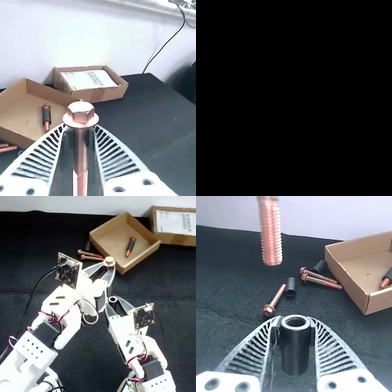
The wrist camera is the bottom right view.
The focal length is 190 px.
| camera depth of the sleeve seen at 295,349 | 0.12 m |
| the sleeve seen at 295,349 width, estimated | 0.02 m |
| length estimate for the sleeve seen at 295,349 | 0.04 m |
